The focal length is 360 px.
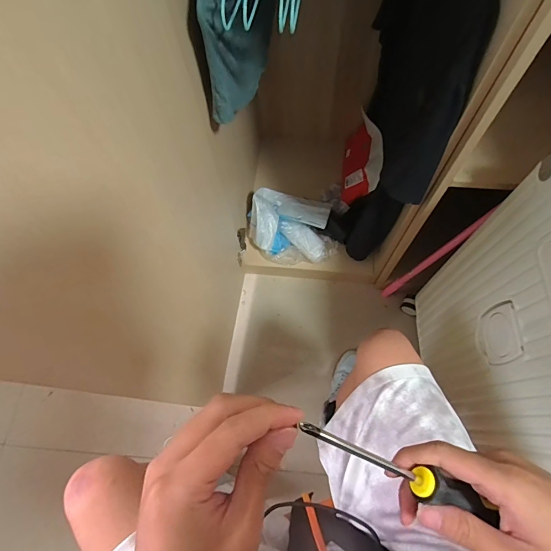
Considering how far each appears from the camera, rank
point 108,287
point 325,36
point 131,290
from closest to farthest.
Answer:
point 108,287, point 131,290, point 325,36

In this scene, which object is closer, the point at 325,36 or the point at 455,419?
the point at 455,419

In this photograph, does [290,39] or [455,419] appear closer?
[455,419]

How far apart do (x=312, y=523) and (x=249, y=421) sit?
422 mm

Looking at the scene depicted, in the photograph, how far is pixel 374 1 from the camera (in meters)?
0.818

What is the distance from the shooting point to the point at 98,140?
316 millimetres

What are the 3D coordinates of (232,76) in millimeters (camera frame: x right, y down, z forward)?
(-75, -347, 619)

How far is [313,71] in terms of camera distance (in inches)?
40.09

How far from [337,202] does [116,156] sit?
34.55 inches

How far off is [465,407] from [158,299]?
60.5cm

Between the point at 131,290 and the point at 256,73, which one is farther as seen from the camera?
the point at 256,73

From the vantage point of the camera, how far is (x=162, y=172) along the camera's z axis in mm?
459

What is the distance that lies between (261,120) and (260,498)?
3.892 feet

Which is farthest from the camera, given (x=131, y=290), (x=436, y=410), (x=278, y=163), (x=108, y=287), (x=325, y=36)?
(x=278, y=163)

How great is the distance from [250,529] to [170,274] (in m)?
0.390

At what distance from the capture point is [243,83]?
2.278 ft

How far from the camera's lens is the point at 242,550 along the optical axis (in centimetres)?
17.3

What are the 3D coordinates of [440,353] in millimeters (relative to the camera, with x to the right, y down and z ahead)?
(379, 178, 816)

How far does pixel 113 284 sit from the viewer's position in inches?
14.56

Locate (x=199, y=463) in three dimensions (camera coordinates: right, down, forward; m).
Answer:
(-0.037, 0.090, 0.171)

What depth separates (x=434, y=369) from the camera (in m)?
0.831

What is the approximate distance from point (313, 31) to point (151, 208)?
78.4 cm

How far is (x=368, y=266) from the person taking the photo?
105.5cm
